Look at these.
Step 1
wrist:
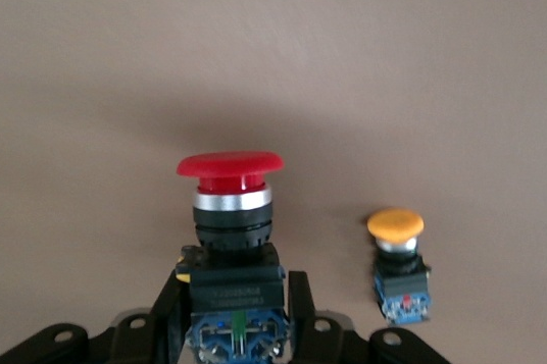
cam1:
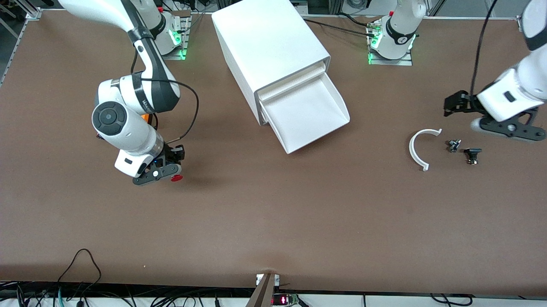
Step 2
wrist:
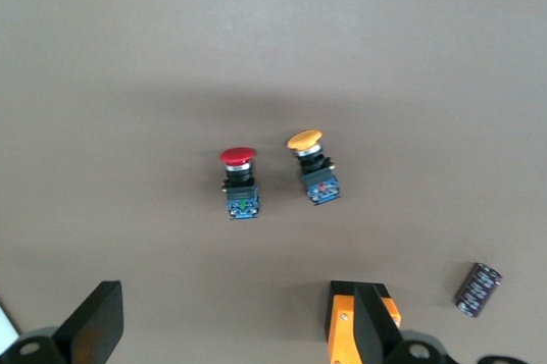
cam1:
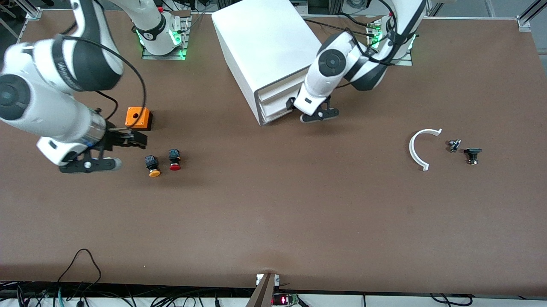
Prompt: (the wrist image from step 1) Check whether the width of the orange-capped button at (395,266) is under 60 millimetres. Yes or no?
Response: yes

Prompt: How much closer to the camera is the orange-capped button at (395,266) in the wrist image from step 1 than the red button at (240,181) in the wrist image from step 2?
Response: 155 millimetres

